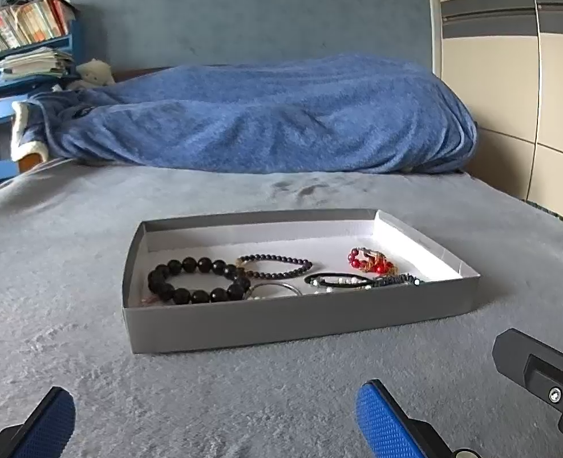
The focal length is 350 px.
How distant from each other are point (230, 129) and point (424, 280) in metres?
0.711

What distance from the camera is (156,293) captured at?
0.270 meters

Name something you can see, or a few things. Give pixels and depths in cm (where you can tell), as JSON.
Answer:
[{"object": "grey tray", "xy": [297, 321], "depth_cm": 23.0}, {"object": "chunky black bead bracelet", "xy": [196, 281]}, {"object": "thin dark bead bracelet", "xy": [276, 265]}]

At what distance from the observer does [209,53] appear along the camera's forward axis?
1.570m

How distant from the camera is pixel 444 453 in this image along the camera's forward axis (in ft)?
0.225

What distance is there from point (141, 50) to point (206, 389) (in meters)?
1.734

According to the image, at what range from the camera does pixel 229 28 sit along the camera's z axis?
1.548m

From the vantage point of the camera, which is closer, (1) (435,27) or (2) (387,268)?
(2) (387,268)

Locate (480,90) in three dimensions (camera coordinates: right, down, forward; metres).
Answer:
(1.061, -0.758, 1.537)

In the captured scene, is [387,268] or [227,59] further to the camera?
[227,59]

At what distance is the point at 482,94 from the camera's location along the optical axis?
1.525 metres

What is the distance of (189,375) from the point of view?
197 millimetres

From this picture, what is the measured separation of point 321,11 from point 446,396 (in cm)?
191.0

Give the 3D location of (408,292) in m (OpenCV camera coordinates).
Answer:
(0.097, 0.043, 0.250)

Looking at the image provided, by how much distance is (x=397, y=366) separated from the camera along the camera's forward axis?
0.713ft

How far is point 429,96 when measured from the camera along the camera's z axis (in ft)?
3.177

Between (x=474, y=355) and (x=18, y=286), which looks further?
(x=18, y=286)

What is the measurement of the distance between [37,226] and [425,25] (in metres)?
2.204
